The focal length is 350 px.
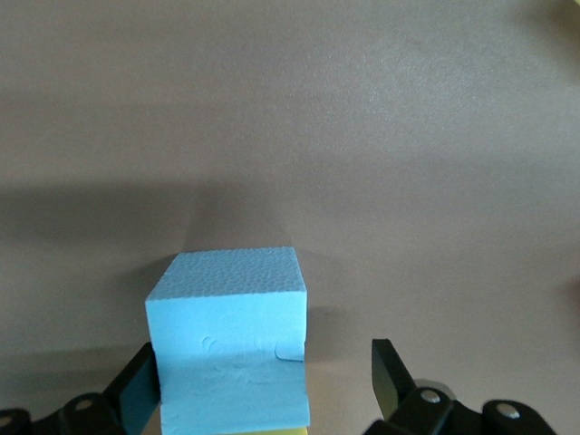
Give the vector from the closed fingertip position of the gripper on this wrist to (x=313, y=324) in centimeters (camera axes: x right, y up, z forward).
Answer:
(2.3, 0.0, 3.4)

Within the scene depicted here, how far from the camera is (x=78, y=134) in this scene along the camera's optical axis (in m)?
0.168

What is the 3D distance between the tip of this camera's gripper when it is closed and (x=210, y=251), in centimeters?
5.7

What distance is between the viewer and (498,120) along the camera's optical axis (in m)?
0.182

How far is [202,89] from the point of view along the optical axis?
0.551 feet

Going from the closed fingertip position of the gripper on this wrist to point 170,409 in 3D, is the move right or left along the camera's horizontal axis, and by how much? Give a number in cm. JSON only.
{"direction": "left", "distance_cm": 3.6}

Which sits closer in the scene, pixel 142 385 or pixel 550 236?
pixel 142 385

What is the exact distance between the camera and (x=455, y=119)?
0.180 metres

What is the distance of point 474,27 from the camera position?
0.564 feet

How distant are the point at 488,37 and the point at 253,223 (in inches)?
5.92

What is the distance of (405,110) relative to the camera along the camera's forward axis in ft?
0.582

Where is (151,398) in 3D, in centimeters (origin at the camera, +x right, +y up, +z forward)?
(-5.3, -6.8, 13.2)

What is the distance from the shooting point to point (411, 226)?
0.190 m

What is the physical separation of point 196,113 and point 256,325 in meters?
0.105

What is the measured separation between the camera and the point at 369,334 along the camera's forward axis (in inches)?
7.93

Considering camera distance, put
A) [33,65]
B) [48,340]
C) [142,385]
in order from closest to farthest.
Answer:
[142,385]
[33,65]
[48,340]

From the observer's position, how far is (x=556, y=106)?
0.602ft

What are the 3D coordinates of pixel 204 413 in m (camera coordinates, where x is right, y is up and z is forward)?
(-0.034, -0.075, 0.134)

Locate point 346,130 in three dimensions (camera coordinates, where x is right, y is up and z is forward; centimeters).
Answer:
(2.8, 4.5, 17.7)

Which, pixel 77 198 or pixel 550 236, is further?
pixel 550 236

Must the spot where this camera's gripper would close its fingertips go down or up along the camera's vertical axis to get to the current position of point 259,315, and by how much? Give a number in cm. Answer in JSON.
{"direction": "up", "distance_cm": 2.4}

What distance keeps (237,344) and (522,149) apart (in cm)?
17.6

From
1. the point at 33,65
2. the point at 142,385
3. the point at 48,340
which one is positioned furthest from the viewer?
the point at 48,340

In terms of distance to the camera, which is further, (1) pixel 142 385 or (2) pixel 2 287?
(2) pixel 2 287

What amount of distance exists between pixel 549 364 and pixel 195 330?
0.219 m

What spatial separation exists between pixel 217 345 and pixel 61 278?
0.352 feet

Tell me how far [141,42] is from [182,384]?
0.151 meters
